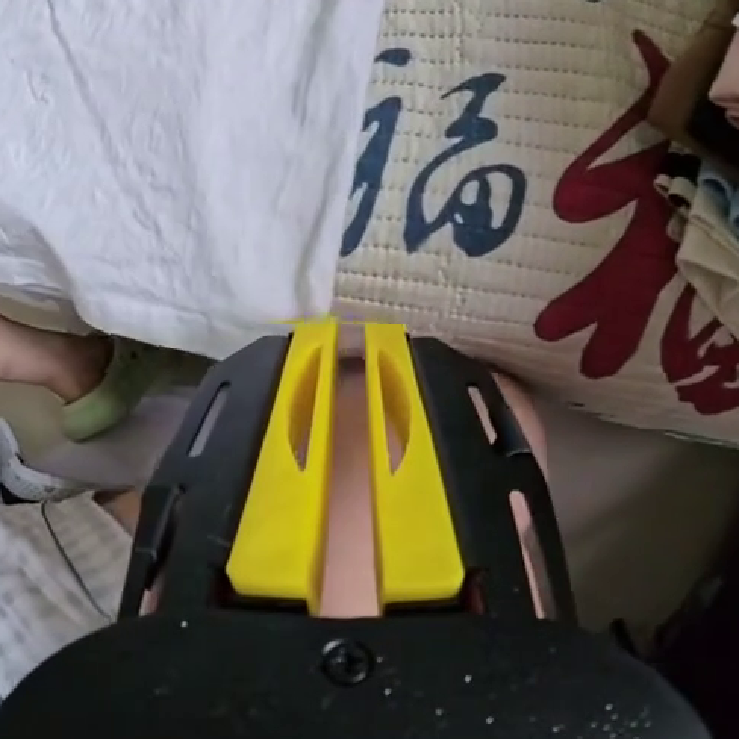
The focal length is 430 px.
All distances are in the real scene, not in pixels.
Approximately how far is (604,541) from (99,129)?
1176 millimetres

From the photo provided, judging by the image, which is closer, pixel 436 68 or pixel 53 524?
pixel 436 68

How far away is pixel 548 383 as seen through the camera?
271 mm

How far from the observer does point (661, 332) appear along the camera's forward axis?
0.721 ft

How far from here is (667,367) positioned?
0.763 feet

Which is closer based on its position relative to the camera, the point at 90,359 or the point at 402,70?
the point at 402,70

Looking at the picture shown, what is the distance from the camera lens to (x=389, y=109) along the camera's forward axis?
0.21 m

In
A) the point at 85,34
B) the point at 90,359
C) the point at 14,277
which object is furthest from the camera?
the point at 90,359

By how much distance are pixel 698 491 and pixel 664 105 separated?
42.05 inches

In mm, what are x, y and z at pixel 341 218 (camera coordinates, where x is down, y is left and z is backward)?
(-81, 15, -220)

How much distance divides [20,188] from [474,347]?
33.4 centimetres

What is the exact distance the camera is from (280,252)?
0.23 meters

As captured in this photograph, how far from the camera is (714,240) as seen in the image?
0.580ft

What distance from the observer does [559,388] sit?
10.84 inches

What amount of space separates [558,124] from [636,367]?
0.15m

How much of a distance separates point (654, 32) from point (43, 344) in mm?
910

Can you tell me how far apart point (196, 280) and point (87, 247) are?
0.09 m

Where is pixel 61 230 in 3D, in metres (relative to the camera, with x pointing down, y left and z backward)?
(-0.090, 0.208, -0.234)

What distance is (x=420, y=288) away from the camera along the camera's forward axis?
232mm

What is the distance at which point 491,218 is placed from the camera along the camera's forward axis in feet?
0.69

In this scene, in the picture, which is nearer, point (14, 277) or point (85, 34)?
point (85, 34)

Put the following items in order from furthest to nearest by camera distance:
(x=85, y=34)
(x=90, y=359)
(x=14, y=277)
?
1. (x=90, y=359)
2. (x=14, y=277)
3. (x=85, y=34)

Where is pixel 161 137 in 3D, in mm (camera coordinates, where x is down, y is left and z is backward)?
(-136, 123, -212)
